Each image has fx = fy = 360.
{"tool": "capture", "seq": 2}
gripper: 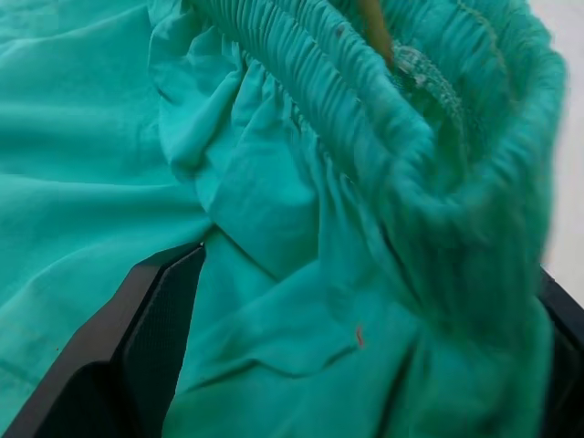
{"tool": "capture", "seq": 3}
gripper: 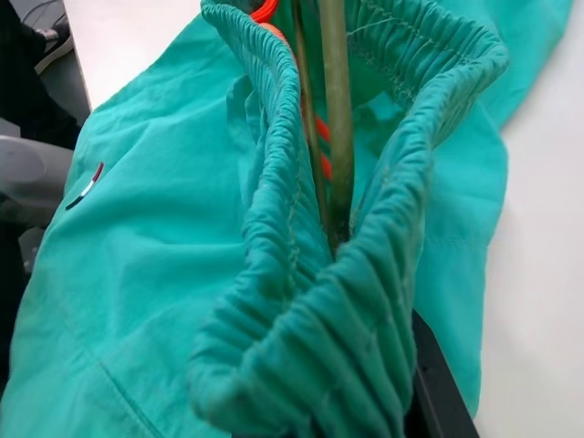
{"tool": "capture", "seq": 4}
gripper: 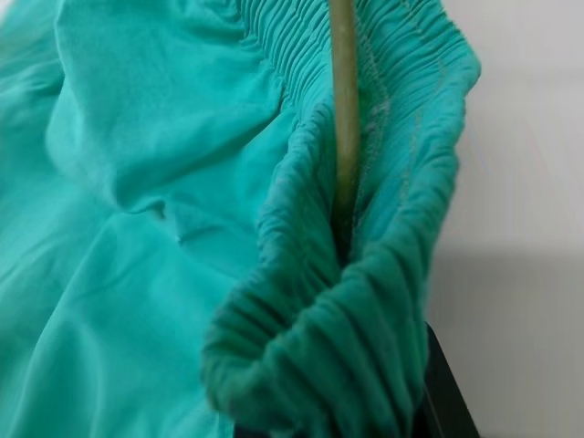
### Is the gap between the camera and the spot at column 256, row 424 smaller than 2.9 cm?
No

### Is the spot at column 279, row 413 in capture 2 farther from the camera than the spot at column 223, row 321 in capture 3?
Yes

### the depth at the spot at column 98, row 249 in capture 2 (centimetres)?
11.0 cm

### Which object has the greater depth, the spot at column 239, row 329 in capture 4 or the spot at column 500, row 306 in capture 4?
The spot at column 500, row 306 in capture 4

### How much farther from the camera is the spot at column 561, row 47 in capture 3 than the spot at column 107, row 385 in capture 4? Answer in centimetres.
6.8 cm

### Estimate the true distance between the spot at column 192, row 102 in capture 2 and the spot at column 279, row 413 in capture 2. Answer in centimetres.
10.5 cm

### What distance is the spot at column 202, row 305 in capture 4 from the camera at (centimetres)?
11.7 cm

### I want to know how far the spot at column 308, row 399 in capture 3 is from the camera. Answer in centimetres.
6.1 cm

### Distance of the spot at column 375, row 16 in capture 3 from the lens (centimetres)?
10.8 cm

